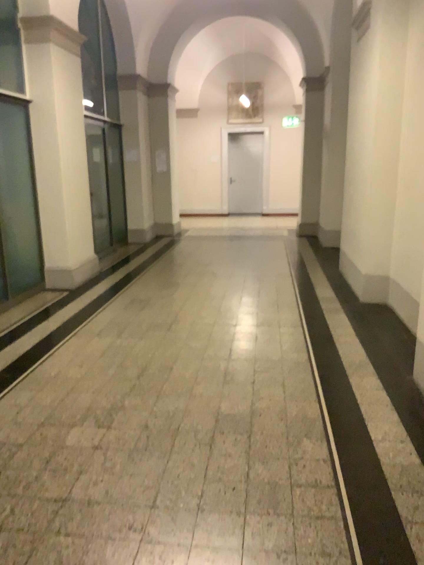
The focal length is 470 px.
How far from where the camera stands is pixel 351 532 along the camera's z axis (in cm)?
189

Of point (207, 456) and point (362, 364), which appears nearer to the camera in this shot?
point (207, 456)

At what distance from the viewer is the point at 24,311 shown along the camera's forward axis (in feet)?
15.6

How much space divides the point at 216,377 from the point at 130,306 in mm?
1872

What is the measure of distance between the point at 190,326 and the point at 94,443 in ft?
6.18

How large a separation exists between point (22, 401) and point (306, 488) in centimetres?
183

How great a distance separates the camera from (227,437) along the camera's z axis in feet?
8.43

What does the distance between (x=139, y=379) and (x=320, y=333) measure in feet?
5.47

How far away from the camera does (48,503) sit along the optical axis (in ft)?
6.82

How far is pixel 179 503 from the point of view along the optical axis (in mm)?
2062

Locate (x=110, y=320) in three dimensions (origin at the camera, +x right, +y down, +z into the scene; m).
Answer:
(-0.96, 0.42, 4.52)

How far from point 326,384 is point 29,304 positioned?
10.5 feet

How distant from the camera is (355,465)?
229 cm

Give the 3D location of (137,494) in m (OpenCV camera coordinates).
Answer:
(-0.33, 0.98, 2.12)

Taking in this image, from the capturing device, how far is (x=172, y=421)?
273 centimetres

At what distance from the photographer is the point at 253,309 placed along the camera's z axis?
15.6 feet

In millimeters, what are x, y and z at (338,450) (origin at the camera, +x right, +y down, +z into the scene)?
(645, 886, 2412)

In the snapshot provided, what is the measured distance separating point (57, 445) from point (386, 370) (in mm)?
2196

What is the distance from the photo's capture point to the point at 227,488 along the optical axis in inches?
84.9
